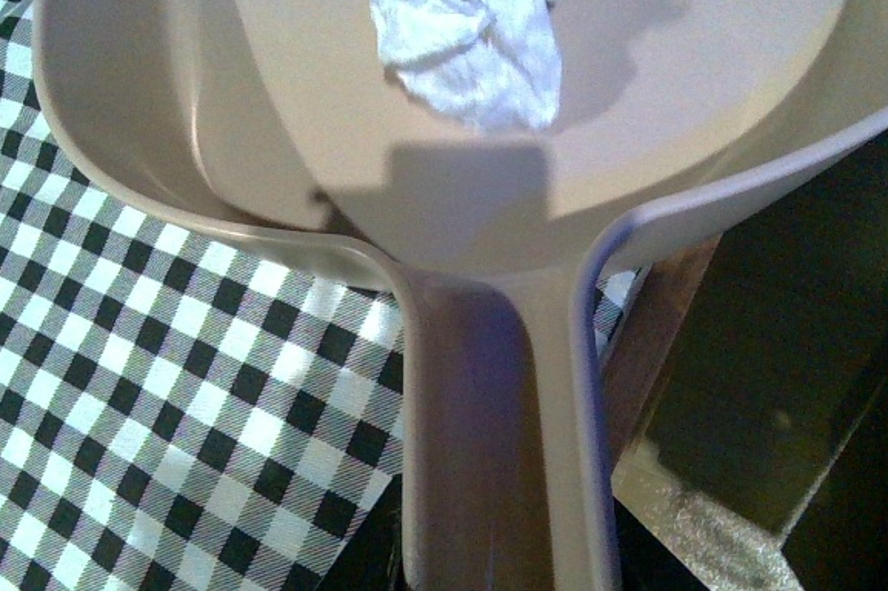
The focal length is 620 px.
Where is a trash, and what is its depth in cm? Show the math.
Location: (471, 53)
Edges: (382, 60), (560, 60)
Span in pixels = 560 − 382 = 178 px
Real span ≈ 5.2 cm
Distance from the camera = focal length × real span ÷ span in pixels = 620 × 5.2 ÷ 178 = 18.1 cm
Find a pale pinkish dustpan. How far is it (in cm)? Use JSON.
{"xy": [182, 128], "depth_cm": 19.0}
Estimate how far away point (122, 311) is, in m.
0.211
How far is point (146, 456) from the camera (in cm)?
19.5
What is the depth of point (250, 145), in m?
0.188
